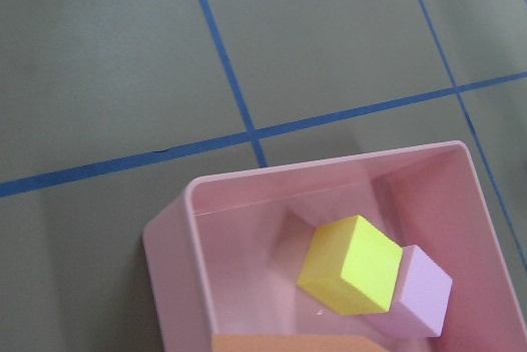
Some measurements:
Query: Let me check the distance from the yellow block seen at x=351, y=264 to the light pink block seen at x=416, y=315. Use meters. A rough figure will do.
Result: 0.09m
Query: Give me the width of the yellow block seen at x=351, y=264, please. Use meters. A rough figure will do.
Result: 0.08m
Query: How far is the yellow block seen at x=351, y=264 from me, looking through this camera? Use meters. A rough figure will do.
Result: 0.39m
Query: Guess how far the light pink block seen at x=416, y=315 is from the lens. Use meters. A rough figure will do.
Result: 0.42m
